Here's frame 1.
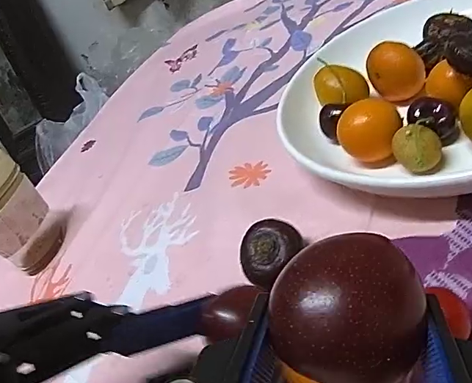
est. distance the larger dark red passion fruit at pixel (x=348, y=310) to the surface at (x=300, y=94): 25.9 centimetres.
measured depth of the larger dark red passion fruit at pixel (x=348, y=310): 9.8 centimetres.
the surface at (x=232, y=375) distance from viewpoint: 8.8 centimetres.
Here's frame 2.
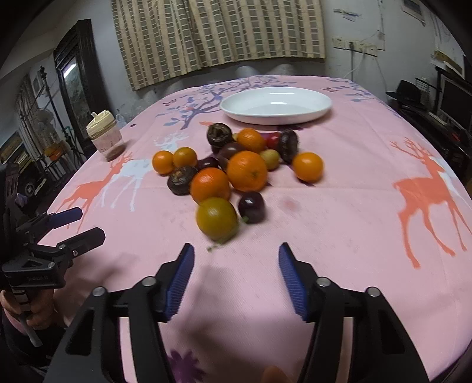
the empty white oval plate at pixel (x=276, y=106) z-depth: 39.4 centimetres.
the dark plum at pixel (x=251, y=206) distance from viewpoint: 16.3 centimetres.
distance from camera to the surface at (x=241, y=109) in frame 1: 43.4 centimetres.
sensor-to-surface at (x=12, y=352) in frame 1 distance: 16.8 centimetres.
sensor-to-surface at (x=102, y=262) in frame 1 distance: 36.7 centimetres.
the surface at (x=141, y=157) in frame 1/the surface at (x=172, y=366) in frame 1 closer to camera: The surface at (x=172, y=366) in frame 1.
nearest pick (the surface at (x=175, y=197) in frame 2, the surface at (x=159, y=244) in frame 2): The surface at (x=159, y=244) in frame 2.
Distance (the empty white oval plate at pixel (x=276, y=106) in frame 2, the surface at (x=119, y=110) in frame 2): 166.7 centimetres.
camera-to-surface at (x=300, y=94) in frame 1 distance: 33.6 centimetres.
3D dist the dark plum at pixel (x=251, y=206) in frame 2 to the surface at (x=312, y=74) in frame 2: 124.8 centimetres.
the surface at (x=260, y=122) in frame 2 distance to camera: 30.3 centimetres.
